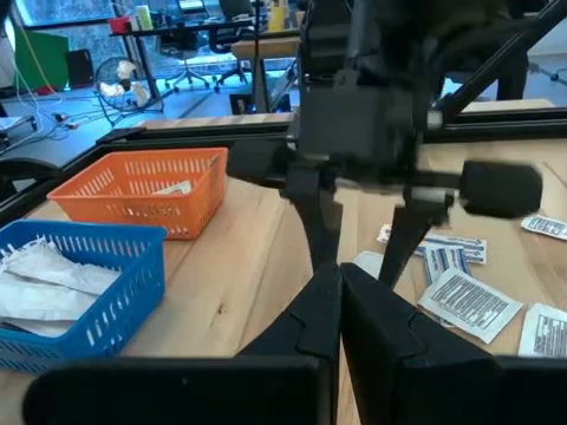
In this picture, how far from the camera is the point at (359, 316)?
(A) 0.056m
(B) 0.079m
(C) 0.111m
(B) 0.079m
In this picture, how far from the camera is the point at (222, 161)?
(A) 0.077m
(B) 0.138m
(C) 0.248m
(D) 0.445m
(D) 0.445m
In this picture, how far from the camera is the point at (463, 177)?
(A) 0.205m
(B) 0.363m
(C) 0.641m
(A) 0.205m
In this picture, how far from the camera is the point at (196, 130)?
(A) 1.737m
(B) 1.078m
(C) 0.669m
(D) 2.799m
(C) 0.669m
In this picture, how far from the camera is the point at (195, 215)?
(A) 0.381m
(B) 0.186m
(A) 0.381m
